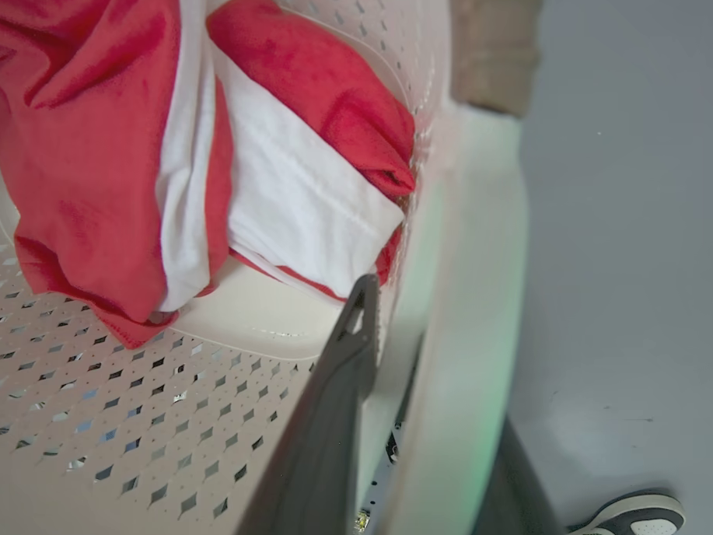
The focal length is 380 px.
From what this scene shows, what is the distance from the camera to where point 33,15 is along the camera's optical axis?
0.594 feet

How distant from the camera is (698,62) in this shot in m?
0.37

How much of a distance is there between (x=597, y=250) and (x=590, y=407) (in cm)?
23.3

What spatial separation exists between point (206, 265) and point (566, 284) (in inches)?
16.95

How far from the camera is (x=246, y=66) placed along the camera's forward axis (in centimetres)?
20.3

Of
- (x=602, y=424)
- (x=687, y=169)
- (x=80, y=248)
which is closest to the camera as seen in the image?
(x=80, y=248)

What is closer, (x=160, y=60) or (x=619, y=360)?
(x=160, y=60)

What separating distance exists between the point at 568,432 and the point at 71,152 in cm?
63.8

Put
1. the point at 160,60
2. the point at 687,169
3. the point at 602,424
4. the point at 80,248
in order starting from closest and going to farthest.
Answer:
the point at 160,60
the point at 80,248
the point at 687,169
the point at 602,424

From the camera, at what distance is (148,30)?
169 mm

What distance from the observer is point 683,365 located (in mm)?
468

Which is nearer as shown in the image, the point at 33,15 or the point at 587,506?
the point at 33,15

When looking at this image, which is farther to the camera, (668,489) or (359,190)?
(668,489)

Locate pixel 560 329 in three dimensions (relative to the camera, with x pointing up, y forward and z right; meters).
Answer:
(-0.082, 0.489, 0.271)

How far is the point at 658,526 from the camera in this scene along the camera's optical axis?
473mm

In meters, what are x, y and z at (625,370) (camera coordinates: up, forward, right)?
(-0.140, 0.490, 0.365)

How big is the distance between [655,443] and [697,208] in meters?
0.34

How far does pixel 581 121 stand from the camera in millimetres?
412

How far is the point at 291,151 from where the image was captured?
0.20m

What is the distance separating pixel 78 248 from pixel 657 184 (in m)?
0.54

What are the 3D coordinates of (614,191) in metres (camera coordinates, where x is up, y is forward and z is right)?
(0.091, 0.428, 0.306)

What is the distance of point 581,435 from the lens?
21.08 inches

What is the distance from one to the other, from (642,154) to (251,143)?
17.30 inches
